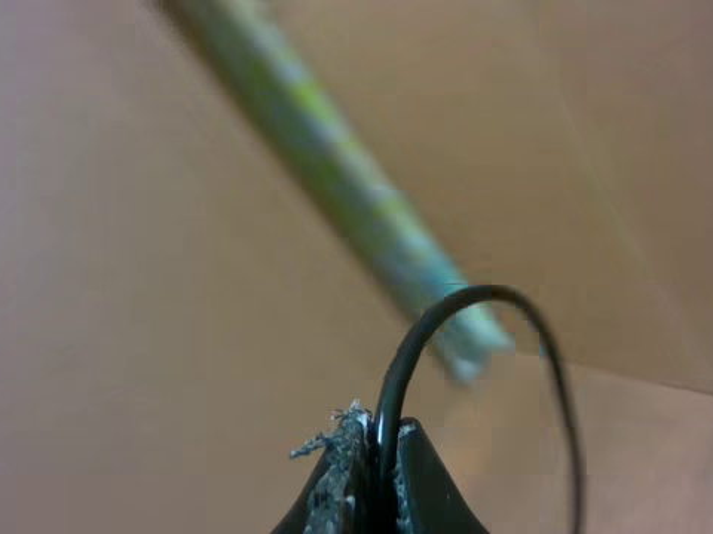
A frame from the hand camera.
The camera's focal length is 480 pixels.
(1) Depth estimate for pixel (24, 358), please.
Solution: approx. 354 mm
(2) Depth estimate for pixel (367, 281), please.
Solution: approx. 479 mm
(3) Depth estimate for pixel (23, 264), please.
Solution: approx. 353 mm
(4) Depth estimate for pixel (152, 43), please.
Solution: approx. 388 mm
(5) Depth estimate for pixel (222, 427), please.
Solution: approx. 415 mm
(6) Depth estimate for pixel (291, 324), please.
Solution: approx. 443 mm
